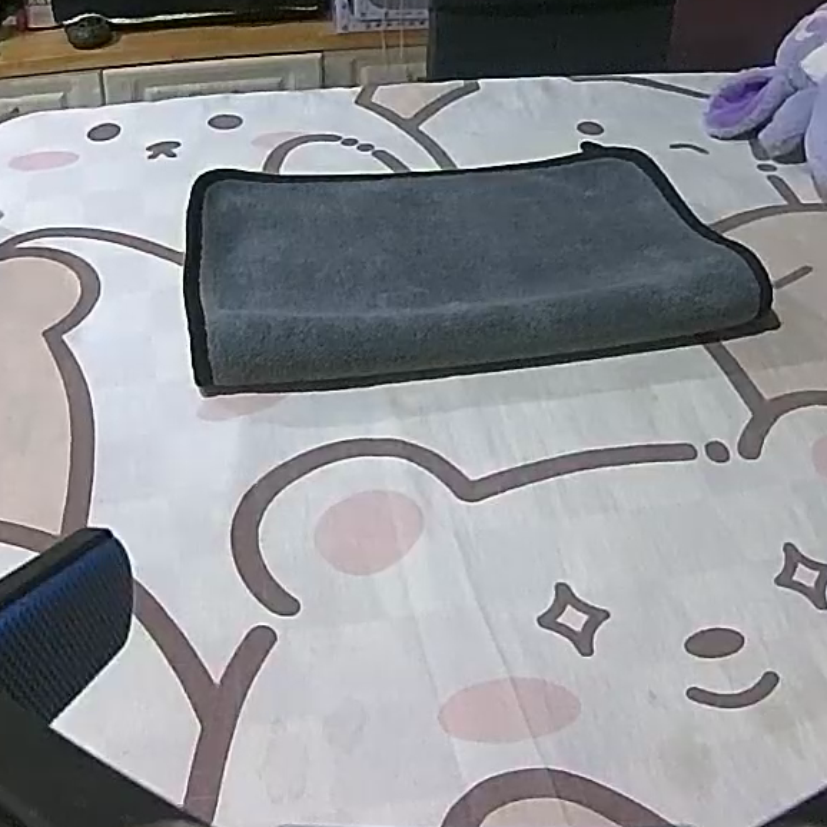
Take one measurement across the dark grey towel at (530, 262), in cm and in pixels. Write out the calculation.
True span ≈ 29.6 cm
Endpoints: (186, 283), (745, 249)
Span in pixels = sqrt((745 - 186)^2 + (283 - 249)^2) = 560 px
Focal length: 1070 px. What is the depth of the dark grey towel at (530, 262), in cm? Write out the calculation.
Distance from the camera = focal length * true span / span in pixels = 1070 * 29.6 / 560 = 56.6 cm
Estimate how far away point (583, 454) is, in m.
0.47
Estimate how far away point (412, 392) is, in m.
0.50
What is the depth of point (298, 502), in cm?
43.9
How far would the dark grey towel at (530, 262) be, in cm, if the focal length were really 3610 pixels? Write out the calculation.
Distance from the camera = focal length * true span / span in pixels = 3610 * 29.6 / 560 = 190.8 cm
